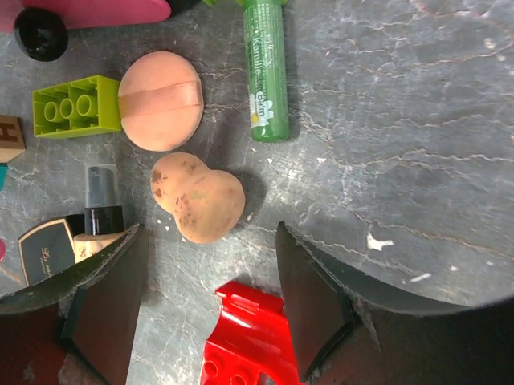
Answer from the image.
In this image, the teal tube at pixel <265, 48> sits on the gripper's right.
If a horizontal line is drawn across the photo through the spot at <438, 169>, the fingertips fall below it.
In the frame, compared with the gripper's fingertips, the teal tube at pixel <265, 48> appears higher.
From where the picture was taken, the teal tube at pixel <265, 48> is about 0.162 m away.
